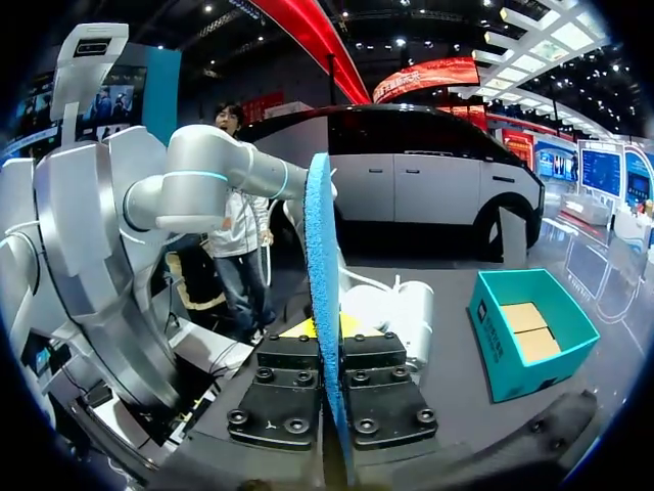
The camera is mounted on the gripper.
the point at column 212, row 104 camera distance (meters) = 5.04
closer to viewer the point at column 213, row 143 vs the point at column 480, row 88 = point at column 213, row 143
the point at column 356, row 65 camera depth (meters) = 4.67
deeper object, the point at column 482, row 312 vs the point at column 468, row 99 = point at column 468, row 99
